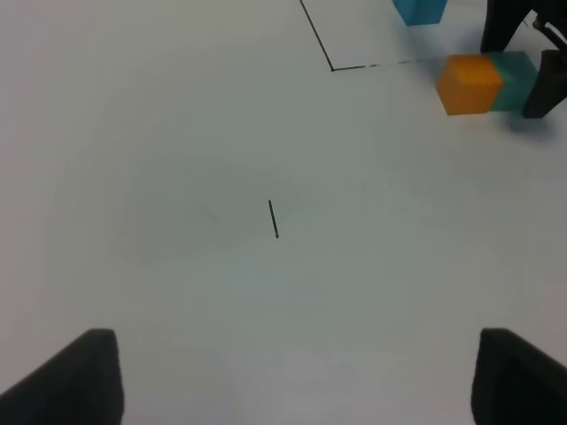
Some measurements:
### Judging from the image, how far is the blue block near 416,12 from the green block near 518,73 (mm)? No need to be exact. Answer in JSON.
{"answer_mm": 137}

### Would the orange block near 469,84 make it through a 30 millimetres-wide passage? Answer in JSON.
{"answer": false}

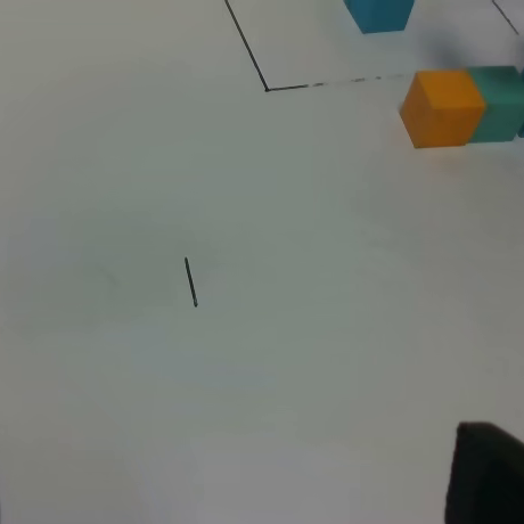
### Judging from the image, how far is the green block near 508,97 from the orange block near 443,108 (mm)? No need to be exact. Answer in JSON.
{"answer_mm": 49}

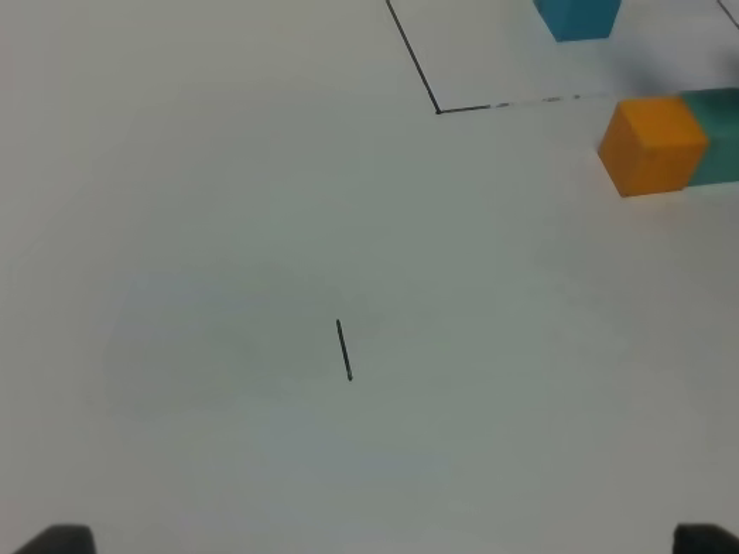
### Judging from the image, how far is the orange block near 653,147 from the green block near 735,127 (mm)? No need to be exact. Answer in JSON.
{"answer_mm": 48}

